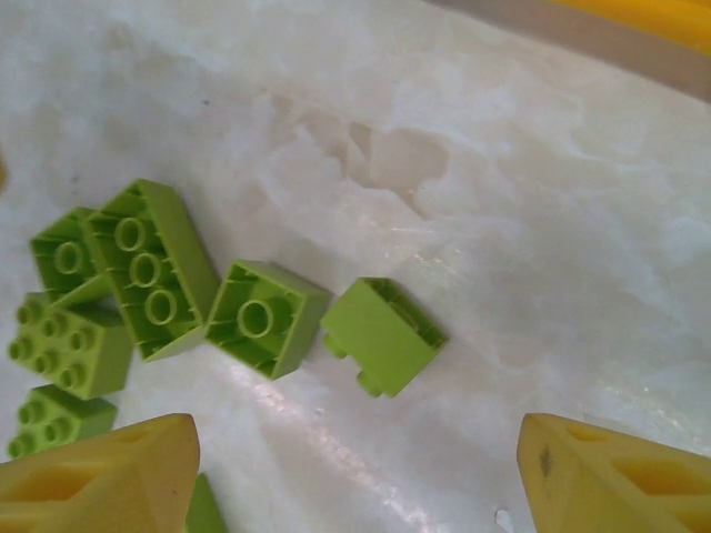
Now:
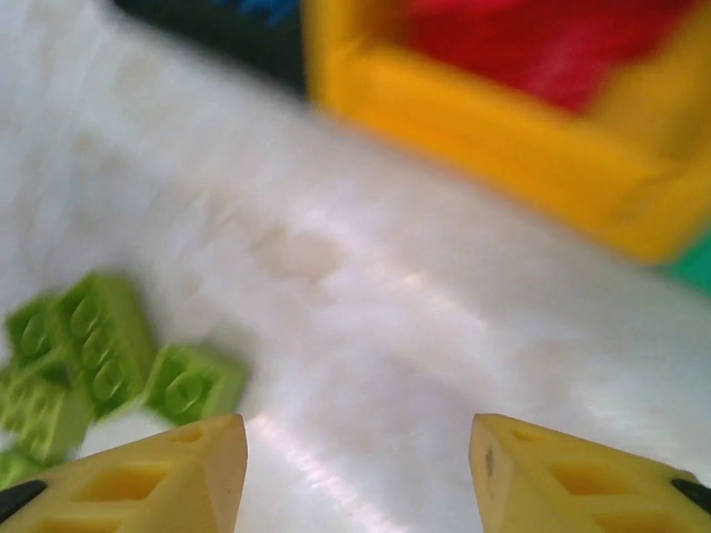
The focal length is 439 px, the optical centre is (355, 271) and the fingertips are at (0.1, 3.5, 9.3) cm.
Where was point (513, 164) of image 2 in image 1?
out of view
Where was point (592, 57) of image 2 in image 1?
out of view
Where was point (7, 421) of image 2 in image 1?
[38, 360]
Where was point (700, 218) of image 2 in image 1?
out of view
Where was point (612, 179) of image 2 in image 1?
out of view
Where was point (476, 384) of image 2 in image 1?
[614, 318]
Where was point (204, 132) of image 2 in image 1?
[267, 18]
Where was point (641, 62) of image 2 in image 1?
out of view
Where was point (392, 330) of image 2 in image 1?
[514, 245]
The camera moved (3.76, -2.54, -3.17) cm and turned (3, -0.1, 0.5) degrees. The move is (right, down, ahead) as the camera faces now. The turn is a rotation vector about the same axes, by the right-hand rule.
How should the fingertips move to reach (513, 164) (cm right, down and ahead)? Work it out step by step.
Match in image 1: out of view, so can't triangulate
Estimated depth ≈ 12.8 cm
Right of the camera = (x - centre x) × depth / focal length = (513 - 355) × 12.8 / 439 = 4.6 cm
Down from the camera = (y - centre y) × depth / focal length = (164 - 271) × 12.8 / 439 = -3.1 cm
Offset = (right, down, depth) - fingertips = (4.6, -3.1, 12.8) - (0.1, 3.5, 9.3) = (4.5, -6.6, 3.5) cm
Would closing now pinch that exact spot? no
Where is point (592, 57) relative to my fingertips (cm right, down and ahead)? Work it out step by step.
Match in image 1: out of view, so can't triangulate
Estimated depth ≈ 13.6 cm
Right of the camera ≈ 7.5 cm
Down from the camera ≈ -6.7 cm
Offset = (right, down, depth) - fingertips = (7.5, -6.7, 13.6) - (0.1, 3.5, 9.3) = (7.4, -10.2, 4.3) cm
Would closing now pinch that exact spot? no
